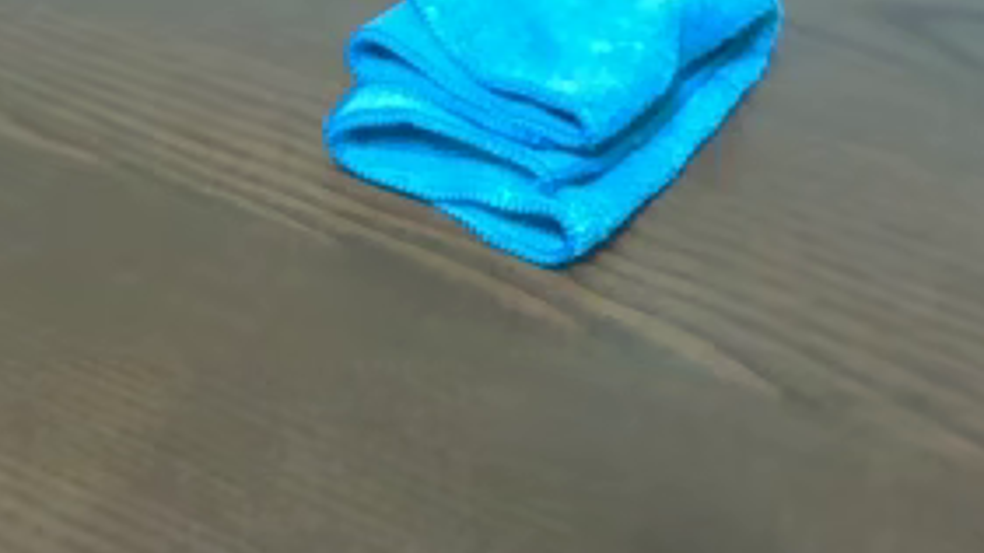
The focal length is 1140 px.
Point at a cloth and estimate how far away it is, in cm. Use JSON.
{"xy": [565, 57], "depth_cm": 37.2}
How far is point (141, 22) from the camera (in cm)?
43.6
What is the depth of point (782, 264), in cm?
36.7
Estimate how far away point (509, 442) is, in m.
0.303
